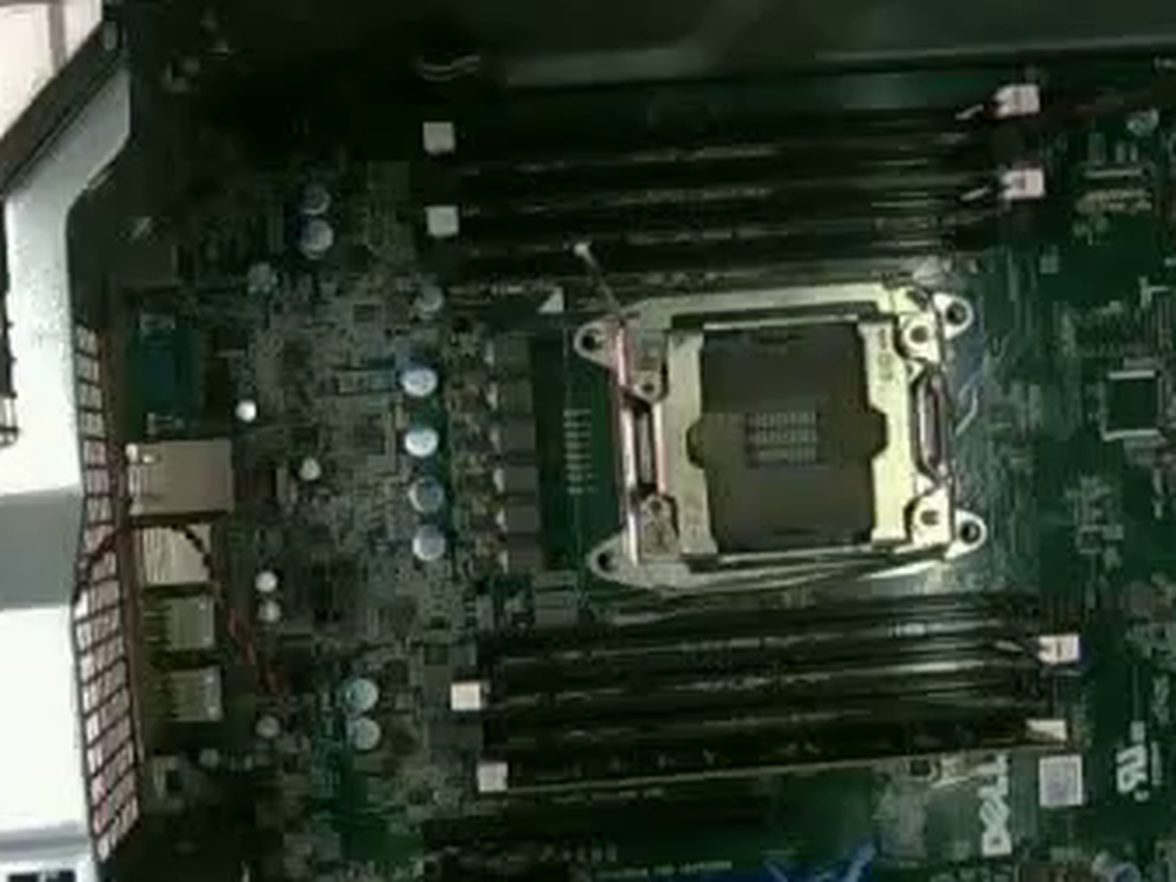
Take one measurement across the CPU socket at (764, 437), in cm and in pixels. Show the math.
Physical size ≈ 8.3 cm
Opposite edges: (620, 447), (945, 426)
Apparent size = sqrt((945 - 620)^2 + (447 - 426)^2) = 326 px
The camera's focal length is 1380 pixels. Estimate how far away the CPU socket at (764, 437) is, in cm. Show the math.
Distance = focal length * physical size / apparent size = 1380 * 8.3 / 326 = 35.1 cm
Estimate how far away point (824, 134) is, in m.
0.347
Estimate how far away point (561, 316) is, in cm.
34.9
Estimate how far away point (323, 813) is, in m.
0.354
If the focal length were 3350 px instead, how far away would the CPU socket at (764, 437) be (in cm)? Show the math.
Distance = focal length * physical size / apparent size = 3350 * 8.3 / 326 = 85.3 cm
